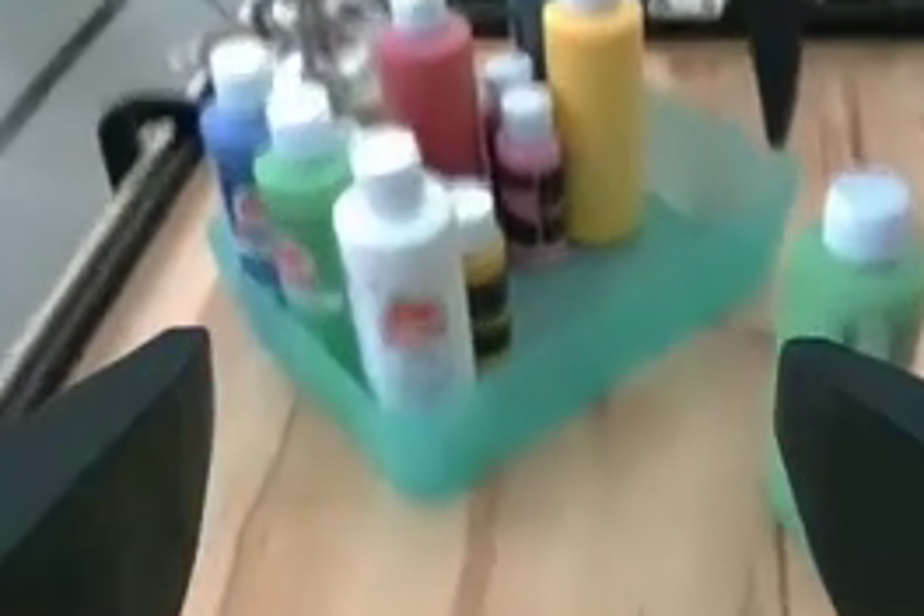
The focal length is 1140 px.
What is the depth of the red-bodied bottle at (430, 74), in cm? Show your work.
Physical span ≈ 4.7 cm
Opposite edges: (380, 80), (474, 69)
Span in pixels = √((474 − 380)² + (80 − 69)²) = 95 px
Depth = focal length × physical span ÷ span in pixels = 1140 × 4.7 ÷ 95 = 56.4 cm
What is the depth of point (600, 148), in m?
0.590
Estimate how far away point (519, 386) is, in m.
0.508
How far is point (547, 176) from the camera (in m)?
0.595
